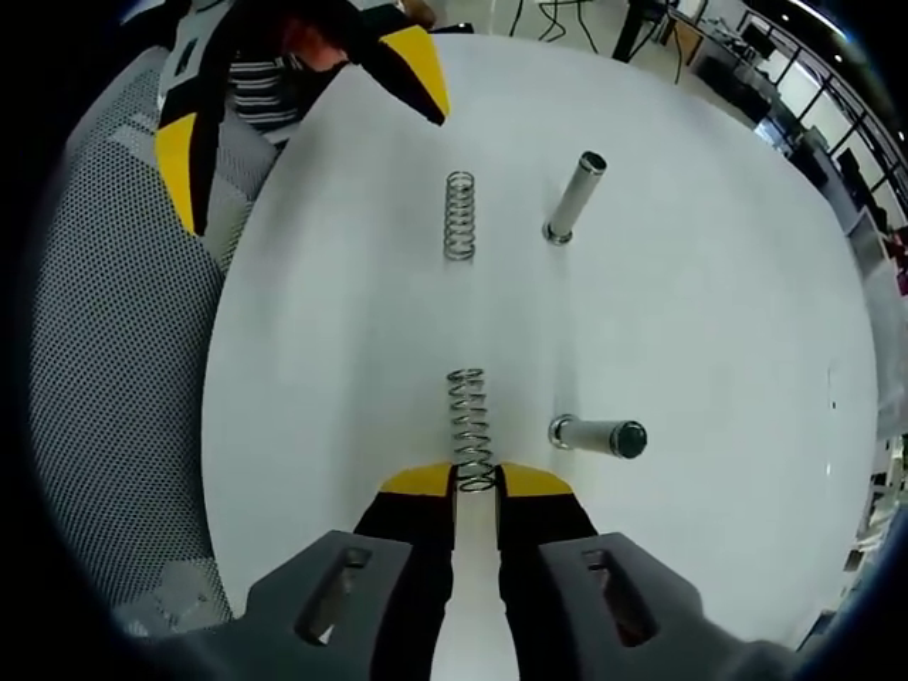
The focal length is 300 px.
Query: camera-relative depth of the spring versus the pin: farther or closer?
Result: farther
Query: In this gripper camera view, is the spring narrow enough to fit between fingers that open to 32 millimeters?
Result: yes
Query: Right or left: which way would the pin need to move to be horizontally centred in the frame?
Result: left
